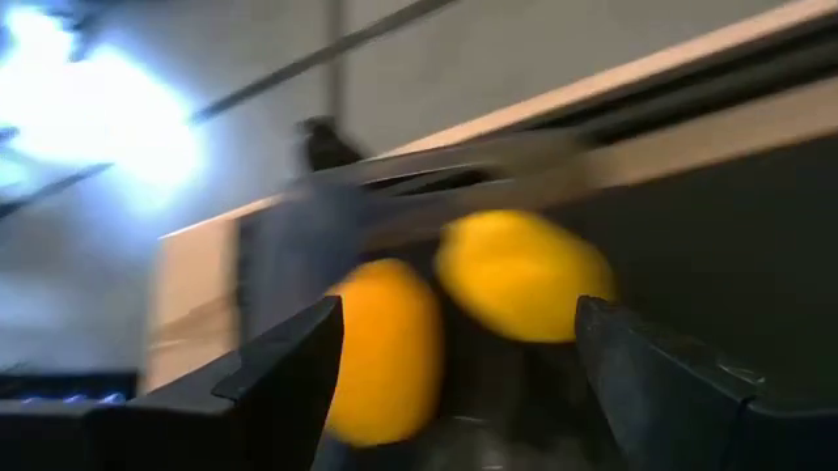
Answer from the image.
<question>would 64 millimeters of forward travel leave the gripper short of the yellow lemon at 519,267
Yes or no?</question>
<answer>no</answer>
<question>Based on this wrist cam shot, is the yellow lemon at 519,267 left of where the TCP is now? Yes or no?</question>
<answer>no</answer>
